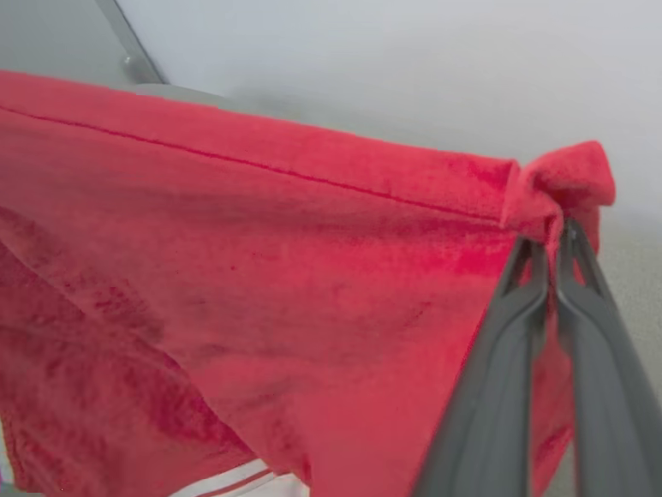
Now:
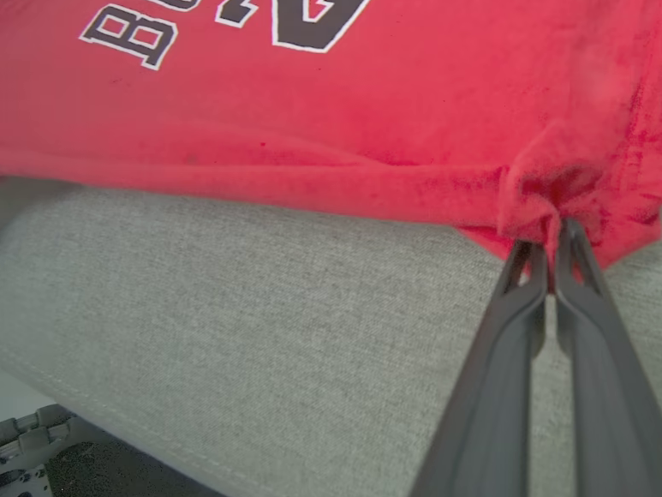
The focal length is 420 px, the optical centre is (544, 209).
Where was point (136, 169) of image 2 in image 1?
out of view
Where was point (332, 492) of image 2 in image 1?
out of view
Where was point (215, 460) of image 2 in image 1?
out of view
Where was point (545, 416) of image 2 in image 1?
out of view
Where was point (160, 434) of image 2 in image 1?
out of view
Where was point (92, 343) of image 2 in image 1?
out of view
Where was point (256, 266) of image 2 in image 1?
out of view
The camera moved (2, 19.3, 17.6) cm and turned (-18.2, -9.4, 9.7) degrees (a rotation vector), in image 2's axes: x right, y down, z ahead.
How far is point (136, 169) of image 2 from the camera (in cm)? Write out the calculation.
Same point in image 1: out of view, so can't triangulate
Depth ≈ 17.1 cm
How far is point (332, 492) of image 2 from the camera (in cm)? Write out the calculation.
Same point in image 1: out of view, so can't triangulate
Depth ≈ 13.8 cm
